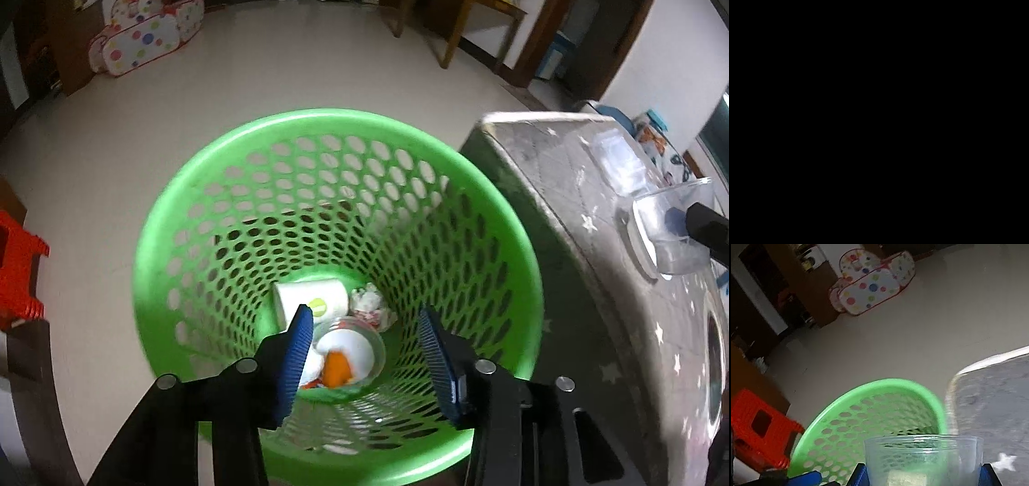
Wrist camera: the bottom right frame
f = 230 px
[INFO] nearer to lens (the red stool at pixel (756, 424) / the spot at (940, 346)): red stool at pixel (756, 424)
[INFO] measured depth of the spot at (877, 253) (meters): 3.67
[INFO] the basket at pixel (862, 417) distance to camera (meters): 0.42
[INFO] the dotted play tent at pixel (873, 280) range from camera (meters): 2.71
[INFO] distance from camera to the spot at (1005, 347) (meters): 1.25
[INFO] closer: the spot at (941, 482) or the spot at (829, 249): spot at (941, 482)
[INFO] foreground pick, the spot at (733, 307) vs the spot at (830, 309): spot at (830, 309)
